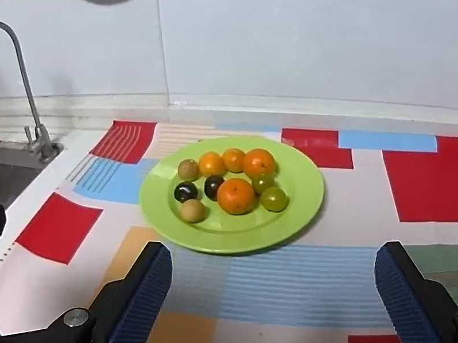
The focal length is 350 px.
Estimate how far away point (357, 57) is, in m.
0.48
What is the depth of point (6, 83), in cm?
56.8
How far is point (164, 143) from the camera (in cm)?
52.3
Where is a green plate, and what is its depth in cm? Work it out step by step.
Pixel: (302, 209)
Edge pixels: (139, 194), (325, 194)
Apparent size = 325 - 139 = 186 px
Actual size: about 21.7 cm
Depth = focal length * actual size / apparent size = 350 * 21.7 / 186 = 40.8 cm
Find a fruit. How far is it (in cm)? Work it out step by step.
Pixel: (236, 196)
Edge pixels: (220, 186), (253, 208)
Apparent size = sqrt((253 - 220)^2 + (208 - 186)^2) = 40 px
Actual size: about 4.3 cm
Depth = focal length * actual size / apparent size = 350 * 4.3 / 40 = 37.6 cm
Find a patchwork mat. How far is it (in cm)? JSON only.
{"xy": [451, 186], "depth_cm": 43.2}
